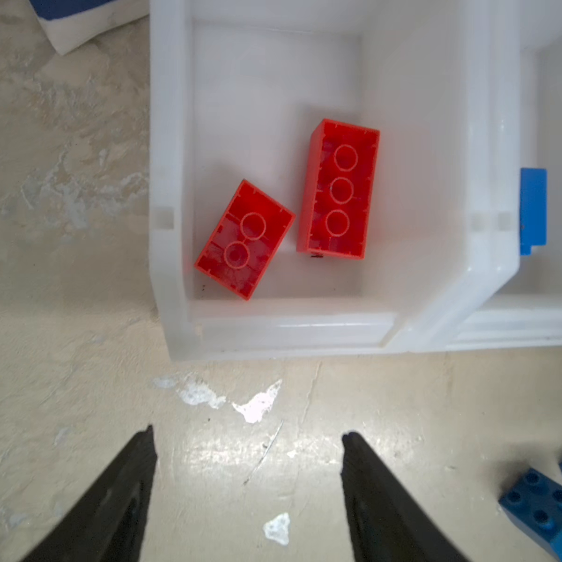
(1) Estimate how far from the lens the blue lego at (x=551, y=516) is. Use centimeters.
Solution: Roughly 17.8 cm.
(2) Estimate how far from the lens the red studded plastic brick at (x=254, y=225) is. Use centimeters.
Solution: Roughly 15.9 cm.
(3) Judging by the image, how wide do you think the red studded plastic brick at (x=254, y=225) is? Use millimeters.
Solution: Roughly 32 mm.
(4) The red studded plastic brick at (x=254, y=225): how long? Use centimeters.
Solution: Roughly 4.7 cm.
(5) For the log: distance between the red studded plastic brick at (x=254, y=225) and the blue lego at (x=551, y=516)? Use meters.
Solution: Roughly 0.227 m.
